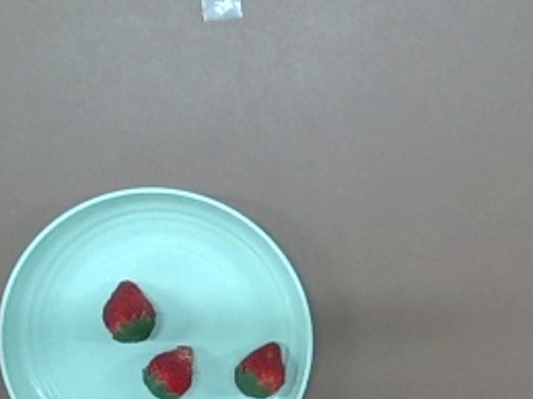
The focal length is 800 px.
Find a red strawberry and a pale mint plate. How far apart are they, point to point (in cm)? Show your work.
Red strawberry: pixel (130, 313), depth ≈ 49.4 cm
Pale mint plate: pixel (227, 293), depth ≈ 52.3 cm
Difference across the image ≈ 5.8 cm
Depth difference = 52.3 - 49.4 = 2.9 cm
Total distance = √(difference across the image² + depth difference²) = √(5.8² + 2.9²) = 6.5 cm
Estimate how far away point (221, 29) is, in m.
0.493
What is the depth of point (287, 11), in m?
0.493
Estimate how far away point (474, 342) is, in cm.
54.7
